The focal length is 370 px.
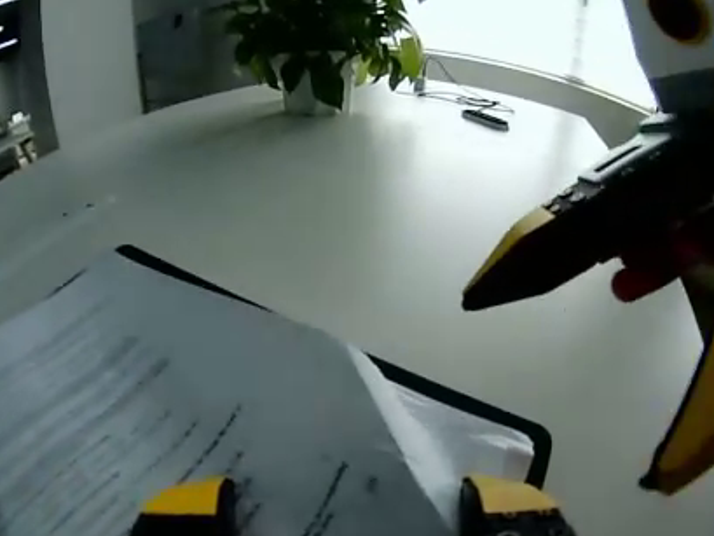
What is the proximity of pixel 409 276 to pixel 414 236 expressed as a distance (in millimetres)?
54

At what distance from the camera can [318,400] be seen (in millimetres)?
141

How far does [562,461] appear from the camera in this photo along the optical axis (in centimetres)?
12.7

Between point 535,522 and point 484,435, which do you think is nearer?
point 535,522

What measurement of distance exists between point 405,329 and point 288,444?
9.3 centimetres

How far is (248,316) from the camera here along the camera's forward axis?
0.187 meters

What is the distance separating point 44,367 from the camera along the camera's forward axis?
0.460ft

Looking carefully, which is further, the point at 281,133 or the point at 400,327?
the point at 281,133

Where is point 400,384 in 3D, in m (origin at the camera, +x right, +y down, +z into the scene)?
(0.020, 0.053, 0.162)

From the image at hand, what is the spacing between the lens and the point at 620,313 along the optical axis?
0.214m

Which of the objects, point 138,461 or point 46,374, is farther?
point 46,374

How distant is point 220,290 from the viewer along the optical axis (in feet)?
0.708

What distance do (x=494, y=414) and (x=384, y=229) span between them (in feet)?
0.558

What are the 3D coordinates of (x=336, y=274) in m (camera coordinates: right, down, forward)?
(-0.013, 0.004, 0.232)

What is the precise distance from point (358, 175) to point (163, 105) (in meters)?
3.331

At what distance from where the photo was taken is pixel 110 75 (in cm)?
196.4

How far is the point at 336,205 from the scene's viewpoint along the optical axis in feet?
1.045
